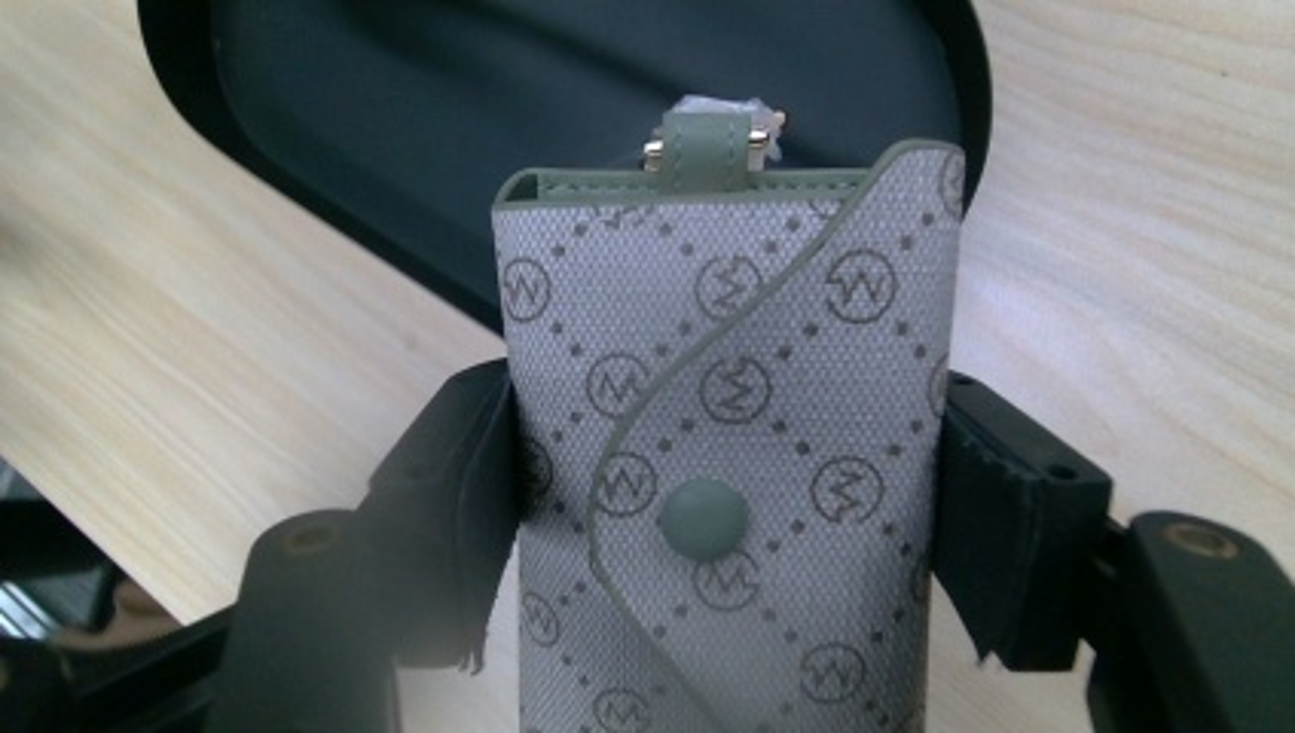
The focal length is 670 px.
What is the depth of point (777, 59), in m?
0.200
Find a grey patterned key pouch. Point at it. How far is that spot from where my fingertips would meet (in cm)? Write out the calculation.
Where the fingertips would meet: at (699, 404), depth ≈ 11.2 cm
Grey patterned key pouch: at (725, 294), depth ≈ 7.7 cm
Forward = object depth - fingertip depth = 7.7 - 11.2 = -3.5 cm
Right of the fingertips ≈ 0.0 cm
Down from the fingertips ≈ -1.5 cm
Total distance = √(forward² + right² + down²) = √((-3.5)² + 0.0² + (-1.5)²) = 3.8 cm
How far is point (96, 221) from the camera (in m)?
0.278
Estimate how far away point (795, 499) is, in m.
0.080
